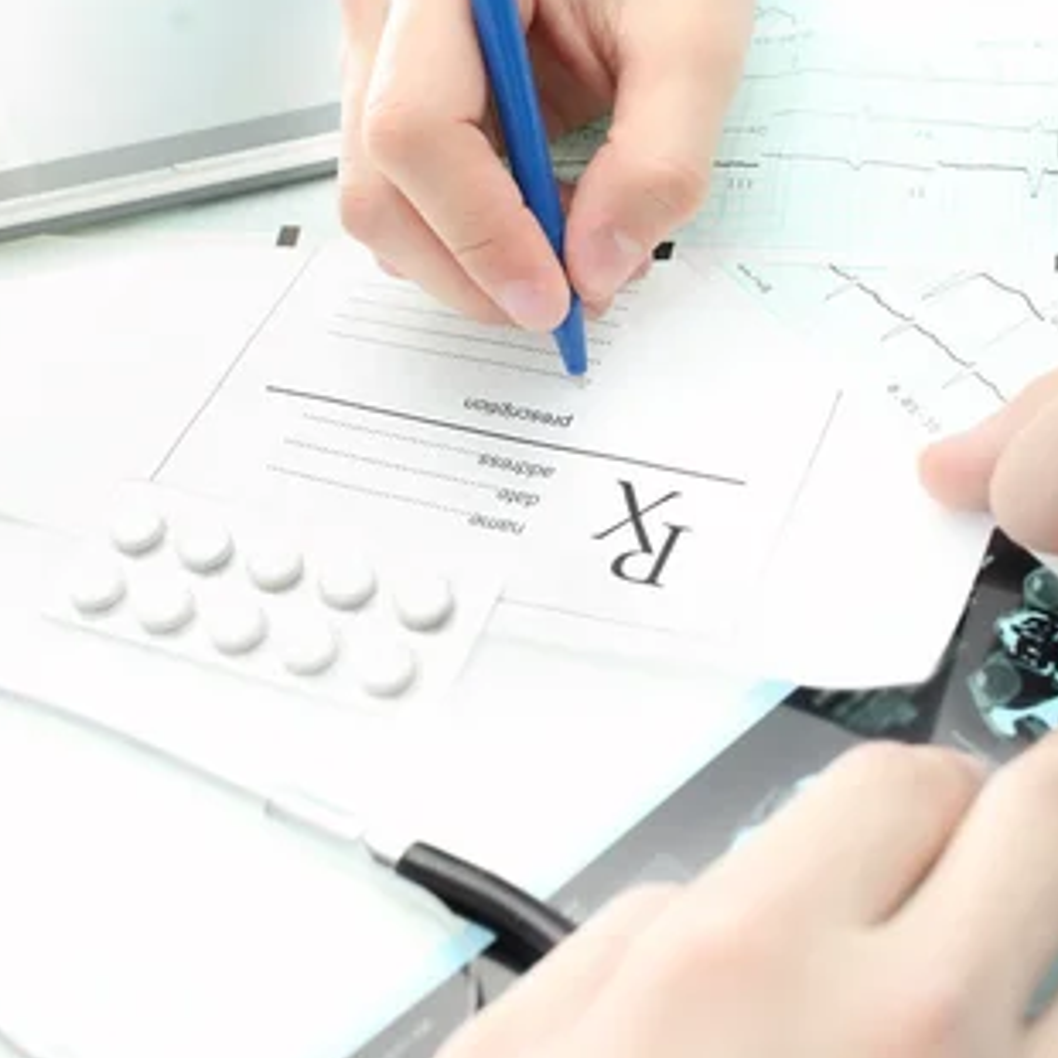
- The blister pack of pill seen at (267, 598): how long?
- ~8.2 cm
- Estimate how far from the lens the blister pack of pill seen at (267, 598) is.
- ~54.6 cm
